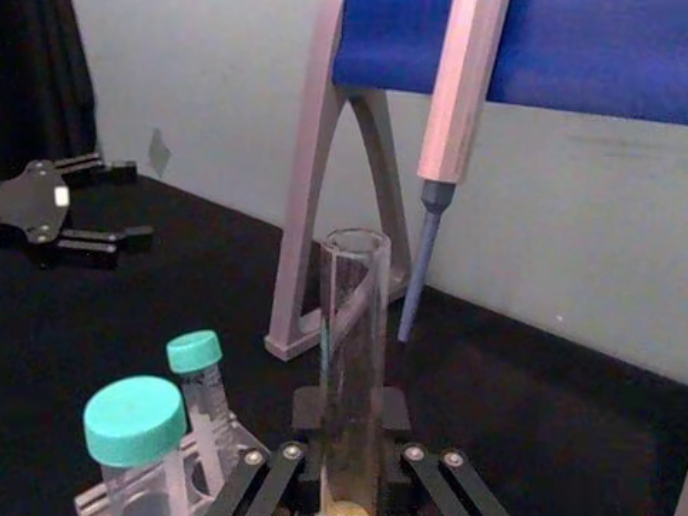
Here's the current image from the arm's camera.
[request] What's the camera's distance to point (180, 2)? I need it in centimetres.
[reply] 67.9 centimetres.
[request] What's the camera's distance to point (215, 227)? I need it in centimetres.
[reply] 67.6 centimetres.
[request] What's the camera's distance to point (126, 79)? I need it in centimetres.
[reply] 83.6 centimetres.
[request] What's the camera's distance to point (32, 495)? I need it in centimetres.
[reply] 31.4 centimetres.
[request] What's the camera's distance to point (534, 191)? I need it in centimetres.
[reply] 43.8 centimetres.
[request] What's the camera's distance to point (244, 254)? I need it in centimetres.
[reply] 60.7 centimetres.
